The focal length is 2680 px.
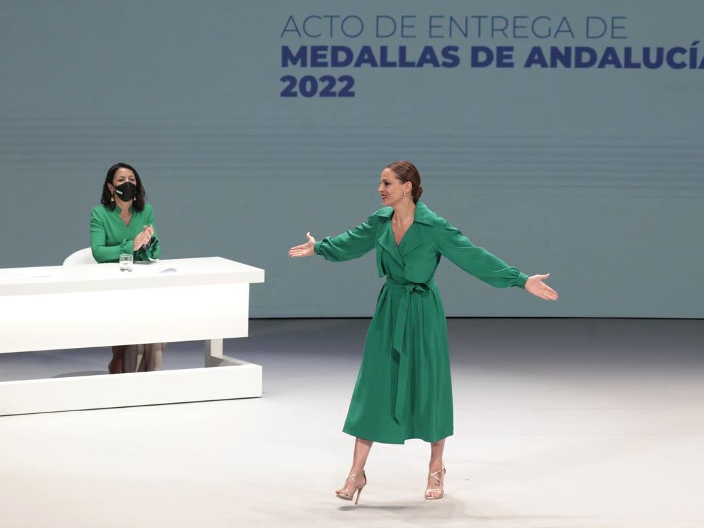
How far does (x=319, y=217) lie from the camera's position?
2047 centimetres

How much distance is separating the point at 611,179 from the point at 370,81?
202cm

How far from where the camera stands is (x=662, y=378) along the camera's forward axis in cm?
1663

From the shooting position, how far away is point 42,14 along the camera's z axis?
19.7 m

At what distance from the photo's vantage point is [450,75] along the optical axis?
796 inches

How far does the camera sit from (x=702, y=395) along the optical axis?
1572 centimetres

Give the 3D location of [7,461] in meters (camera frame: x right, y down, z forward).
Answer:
(-1.60, 0.92, 12.47)

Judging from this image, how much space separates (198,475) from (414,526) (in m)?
1.64

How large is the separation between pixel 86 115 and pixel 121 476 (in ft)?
26.9

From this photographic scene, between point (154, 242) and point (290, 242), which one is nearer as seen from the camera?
point (154, 242)

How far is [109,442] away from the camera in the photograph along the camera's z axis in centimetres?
1319

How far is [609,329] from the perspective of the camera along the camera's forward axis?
20.0m

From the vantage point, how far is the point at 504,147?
20.4 meters

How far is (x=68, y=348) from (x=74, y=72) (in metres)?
4.58

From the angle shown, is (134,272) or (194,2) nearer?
(134,272)

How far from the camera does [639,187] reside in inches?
809

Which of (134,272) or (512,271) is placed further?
(134,272)

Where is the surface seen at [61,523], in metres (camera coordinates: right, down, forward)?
(-1.16, 1.04, 10.69)

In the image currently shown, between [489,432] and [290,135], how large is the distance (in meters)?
6.74

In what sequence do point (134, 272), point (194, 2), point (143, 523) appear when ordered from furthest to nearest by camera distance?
point (194, 2) → point (134, 272) → point (143, 523)

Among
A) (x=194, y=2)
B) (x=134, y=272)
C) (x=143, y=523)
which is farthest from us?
(x=194, y=2)

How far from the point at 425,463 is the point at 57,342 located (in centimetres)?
272

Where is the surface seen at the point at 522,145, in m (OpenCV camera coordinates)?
(1.29, -0.90, 20.42)
